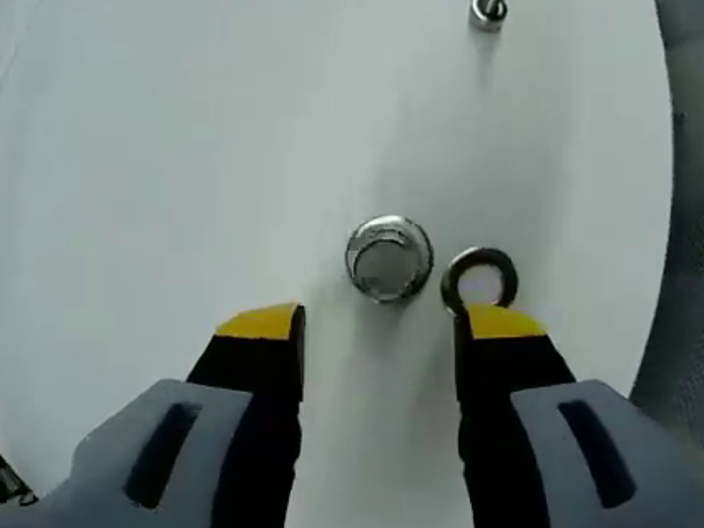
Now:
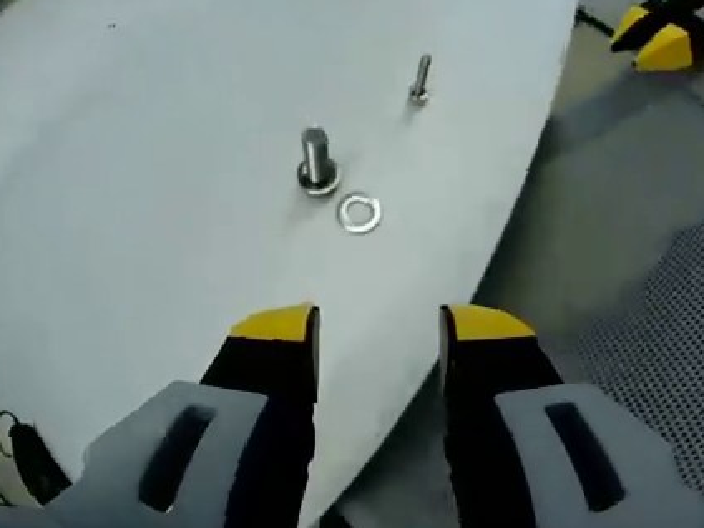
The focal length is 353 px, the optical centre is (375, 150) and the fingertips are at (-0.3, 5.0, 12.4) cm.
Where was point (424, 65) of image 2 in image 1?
out of view
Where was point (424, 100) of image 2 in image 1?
[499, 20]
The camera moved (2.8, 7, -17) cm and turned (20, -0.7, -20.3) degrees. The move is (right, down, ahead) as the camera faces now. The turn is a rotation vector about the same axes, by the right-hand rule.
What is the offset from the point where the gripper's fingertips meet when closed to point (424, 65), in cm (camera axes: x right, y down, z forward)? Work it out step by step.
In image 1: out of view, so can't triangulate
Estimated depth ≈ 31.7 cm
Right of the camera ≈ 4.5 cm
Down from the camera ≈ -7.8 cm
Offset = (right, down, depth) - fingertips = (4.5, -7.8, 31.7) - (-0.3, 5.0, 12.4) = (4.8, -12.8, 19.3) cm
Between the fingers? no
